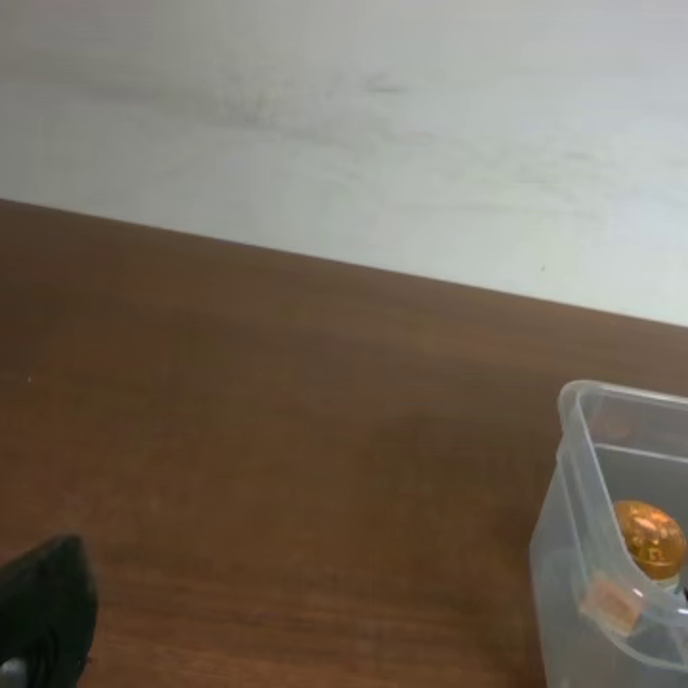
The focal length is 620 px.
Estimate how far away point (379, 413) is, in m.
0.424
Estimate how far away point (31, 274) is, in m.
0.499
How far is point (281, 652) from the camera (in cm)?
26.3
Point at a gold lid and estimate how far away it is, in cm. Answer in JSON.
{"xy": [654, 537], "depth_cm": 28.6}
